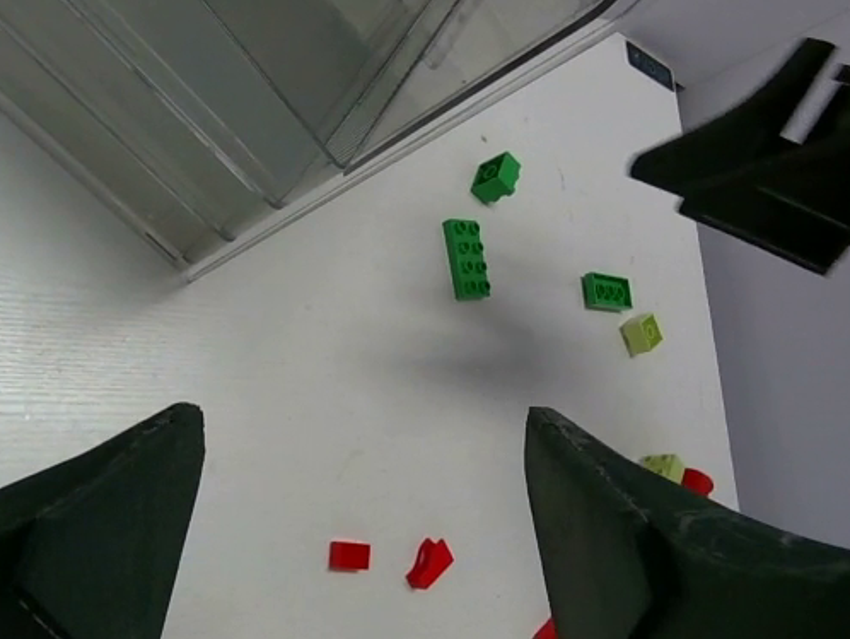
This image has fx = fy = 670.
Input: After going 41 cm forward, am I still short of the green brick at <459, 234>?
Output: no
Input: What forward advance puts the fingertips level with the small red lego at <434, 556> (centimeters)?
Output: 9.6 cm
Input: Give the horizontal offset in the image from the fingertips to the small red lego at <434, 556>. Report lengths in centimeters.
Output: right by 3.8 cm
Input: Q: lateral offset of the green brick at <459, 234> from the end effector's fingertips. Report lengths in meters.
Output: right by 0.063 m
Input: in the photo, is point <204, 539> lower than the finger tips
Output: yes
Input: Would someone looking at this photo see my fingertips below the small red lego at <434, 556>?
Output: no
